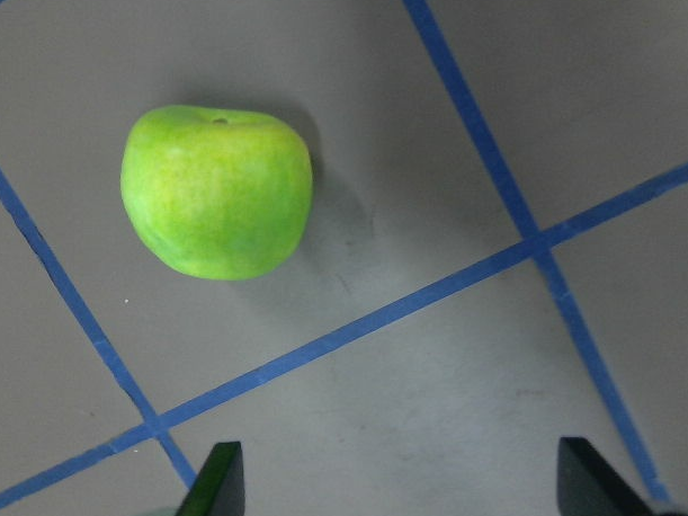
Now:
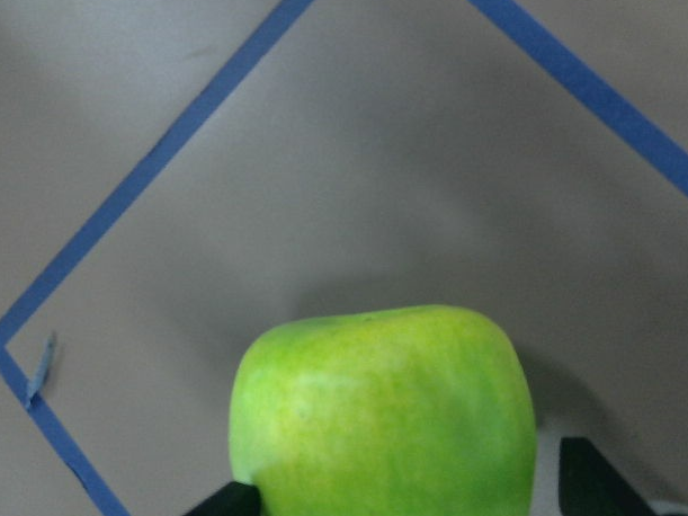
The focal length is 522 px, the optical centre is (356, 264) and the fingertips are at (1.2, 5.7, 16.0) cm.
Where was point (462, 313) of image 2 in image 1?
[280, 132]
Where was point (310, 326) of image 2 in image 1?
[184, 118]
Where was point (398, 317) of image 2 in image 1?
[241, 126]
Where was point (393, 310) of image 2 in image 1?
[242, 113]
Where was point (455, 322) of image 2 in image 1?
[273, 138]
